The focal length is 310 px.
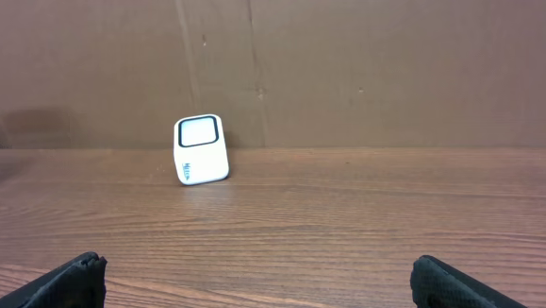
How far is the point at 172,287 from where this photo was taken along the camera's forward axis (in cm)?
32.9

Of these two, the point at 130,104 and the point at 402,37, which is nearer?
the point at 402,37

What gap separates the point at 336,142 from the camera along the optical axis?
62.2 centimetres

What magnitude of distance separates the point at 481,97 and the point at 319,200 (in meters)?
0.34

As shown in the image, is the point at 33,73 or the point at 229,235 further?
the point at 33,73

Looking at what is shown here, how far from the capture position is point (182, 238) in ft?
1.32

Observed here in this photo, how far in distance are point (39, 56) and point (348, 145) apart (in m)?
0.73

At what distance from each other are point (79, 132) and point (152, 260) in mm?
558

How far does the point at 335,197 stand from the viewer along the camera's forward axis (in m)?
0.46

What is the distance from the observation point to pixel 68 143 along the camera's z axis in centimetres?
79.0

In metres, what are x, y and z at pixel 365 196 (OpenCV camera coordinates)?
(0.136, 0.062, 0.455)

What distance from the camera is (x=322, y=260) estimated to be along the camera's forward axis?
1.133 ft

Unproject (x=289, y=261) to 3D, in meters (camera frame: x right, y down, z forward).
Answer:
(0.019, 0.123, 0.350)

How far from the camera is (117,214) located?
47.1cm

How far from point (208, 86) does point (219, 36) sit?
10.2 cm

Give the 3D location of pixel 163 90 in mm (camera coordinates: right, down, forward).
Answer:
(-238, -138, 659)

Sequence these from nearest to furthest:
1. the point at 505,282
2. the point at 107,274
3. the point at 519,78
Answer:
1. the point at 505,282
2. the point at 107,274
3. the point at 519,78

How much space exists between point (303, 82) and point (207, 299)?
0.41 m

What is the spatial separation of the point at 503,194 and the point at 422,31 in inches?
10.96

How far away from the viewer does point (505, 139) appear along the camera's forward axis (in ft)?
1.80

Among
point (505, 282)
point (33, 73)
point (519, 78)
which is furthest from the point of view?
point (33, 73)

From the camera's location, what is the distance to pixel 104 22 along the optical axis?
62.3cm

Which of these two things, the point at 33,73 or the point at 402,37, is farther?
the point at 33,73
